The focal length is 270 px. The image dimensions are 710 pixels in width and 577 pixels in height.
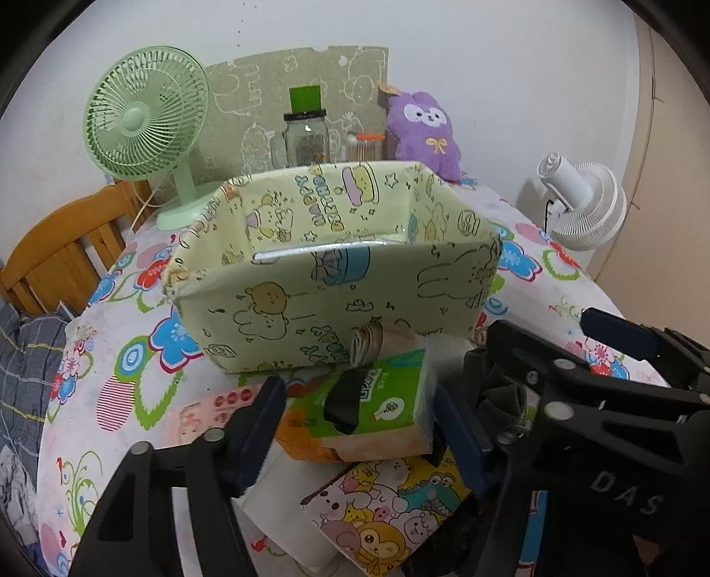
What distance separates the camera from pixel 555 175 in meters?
0.485

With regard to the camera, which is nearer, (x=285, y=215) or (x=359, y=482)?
(x=359, y=482)

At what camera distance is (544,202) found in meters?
0.725

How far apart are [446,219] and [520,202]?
29.20 inches

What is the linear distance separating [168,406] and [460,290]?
23.0 cm

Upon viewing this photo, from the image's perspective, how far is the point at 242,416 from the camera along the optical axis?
3.32 inches

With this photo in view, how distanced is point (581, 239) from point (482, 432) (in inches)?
29.03

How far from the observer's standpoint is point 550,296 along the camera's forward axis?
244 millimetres

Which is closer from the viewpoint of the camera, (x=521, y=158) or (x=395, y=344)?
(x=395, y=344)

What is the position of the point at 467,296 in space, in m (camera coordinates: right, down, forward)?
(0.068, -0.008, 0.162)

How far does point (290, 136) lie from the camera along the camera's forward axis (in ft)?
1.223

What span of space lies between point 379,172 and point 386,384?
0.206 m

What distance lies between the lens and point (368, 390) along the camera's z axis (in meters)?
0.110

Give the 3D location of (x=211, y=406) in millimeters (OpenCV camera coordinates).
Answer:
(-98, 64, 155)

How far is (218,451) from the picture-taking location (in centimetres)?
6.7

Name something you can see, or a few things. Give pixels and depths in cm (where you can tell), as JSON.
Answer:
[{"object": "small orange-lidded jar", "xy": [365, 148], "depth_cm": 45.4}, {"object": "pale yellow cartoon-print fabric box", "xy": [337, 276], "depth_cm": 13.3}, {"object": "green fan", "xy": [147, 128]}, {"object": "cartoon-print pouch", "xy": [392, 511], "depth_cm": 9.0}, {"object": "glass jar", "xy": [306, 138]}, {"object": "wooden chair", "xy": [66, 247]}]

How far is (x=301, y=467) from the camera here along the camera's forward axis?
0.126 meters

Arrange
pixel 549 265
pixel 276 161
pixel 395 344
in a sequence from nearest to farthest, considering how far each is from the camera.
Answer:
pixel 395 344 < pixel 549 265 < pixel 276 161
